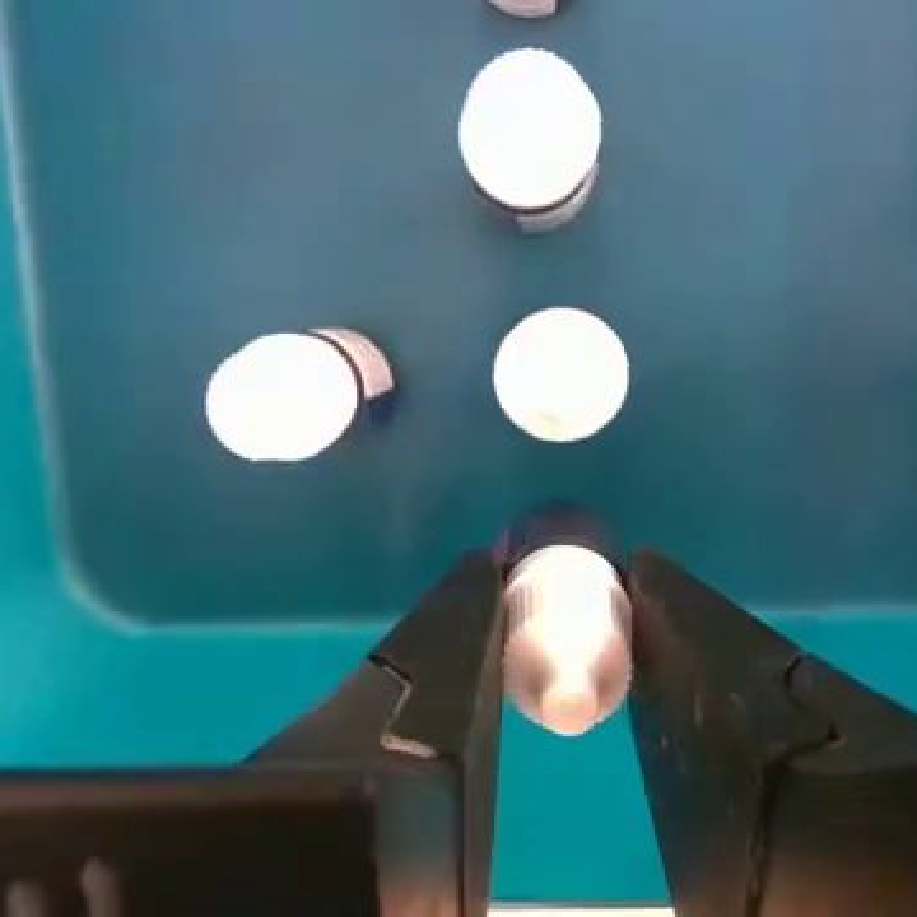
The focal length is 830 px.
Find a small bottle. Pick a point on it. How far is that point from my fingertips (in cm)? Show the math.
Where the fingertips would meet: at (579, 600), depth ~ 10.9 cm
Small bottle: at (306, 380), depth ~ 11.1 cm
Forward = object depth - fingertip depth = 11.1 - 10.9 = 0.2 cm
Right of the fingertips ~ -3.6 cm
Down from the fingertips ~ -2.9 cm
Total distance = sqrt(forward**2 + right**2 + down**2) = sqrt(0.2**2 + (-3.6)**2 + (-2.9)**2) = 4.6 cm
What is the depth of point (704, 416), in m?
0.144
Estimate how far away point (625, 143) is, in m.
0.138
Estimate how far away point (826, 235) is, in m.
0.139
